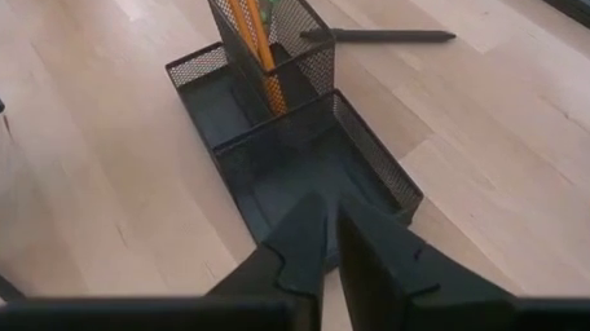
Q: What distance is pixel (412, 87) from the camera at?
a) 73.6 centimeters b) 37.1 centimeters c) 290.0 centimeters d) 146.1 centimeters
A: b
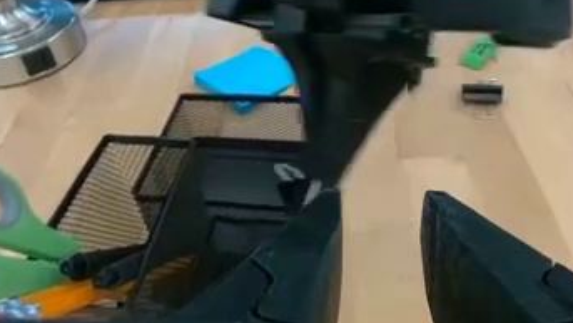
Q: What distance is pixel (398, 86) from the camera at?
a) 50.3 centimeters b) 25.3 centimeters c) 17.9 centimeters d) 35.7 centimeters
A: b
